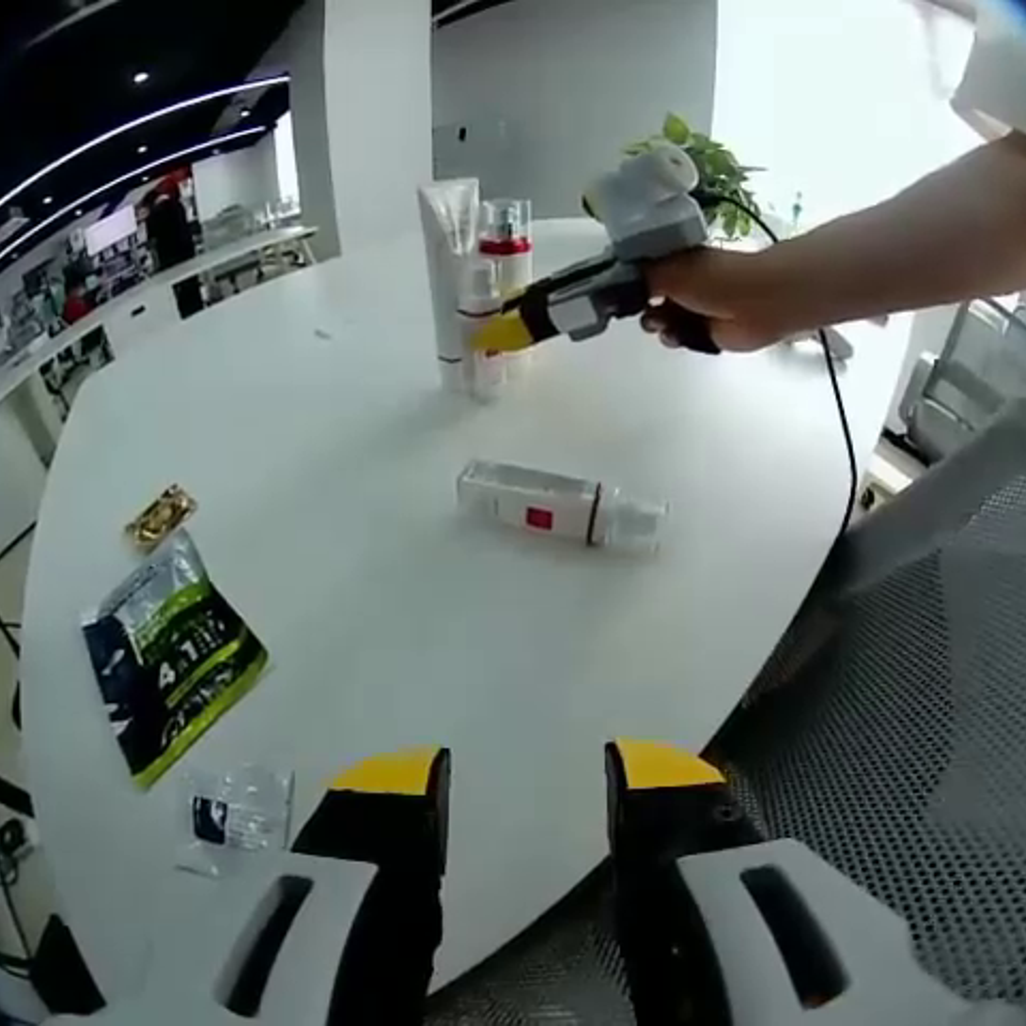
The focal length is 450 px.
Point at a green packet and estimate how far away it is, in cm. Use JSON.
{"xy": [174, 653], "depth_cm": 20.1}
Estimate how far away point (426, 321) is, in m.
0.508
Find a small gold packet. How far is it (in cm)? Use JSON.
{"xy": [169, 511], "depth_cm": 28.2}
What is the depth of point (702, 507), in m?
0.280
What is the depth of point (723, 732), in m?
0.180
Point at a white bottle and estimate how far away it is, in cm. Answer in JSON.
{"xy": [535, 501], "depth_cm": 25.6}
